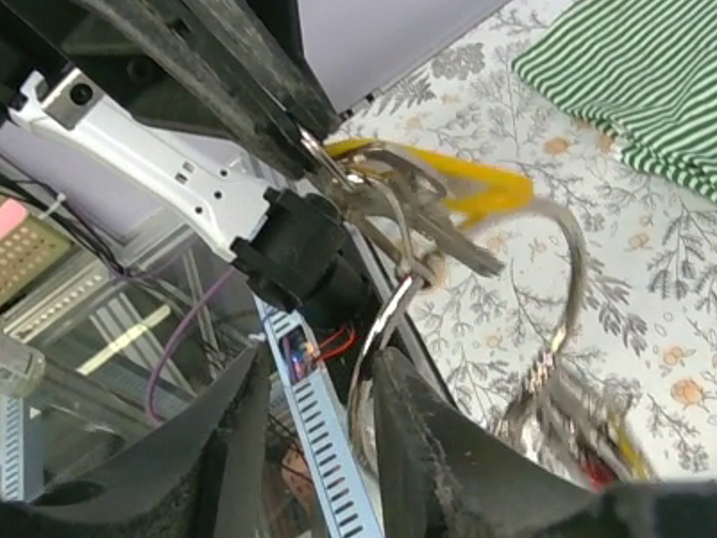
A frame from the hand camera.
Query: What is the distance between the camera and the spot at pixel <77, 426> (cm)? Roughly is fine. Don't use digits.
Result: Eighty-three centimetres
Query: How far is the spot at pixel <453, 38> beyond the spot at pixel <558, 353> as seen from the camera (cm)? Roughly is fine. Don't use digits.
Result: Twenty-nine centimetres
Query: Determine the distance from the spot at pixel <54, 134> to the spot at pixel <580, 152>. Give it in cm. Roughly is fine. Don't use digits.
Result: Forty-three centimetres
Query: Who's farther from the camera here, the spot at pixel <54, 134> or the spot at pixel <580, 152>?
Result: The spot at pixel <580, 152>
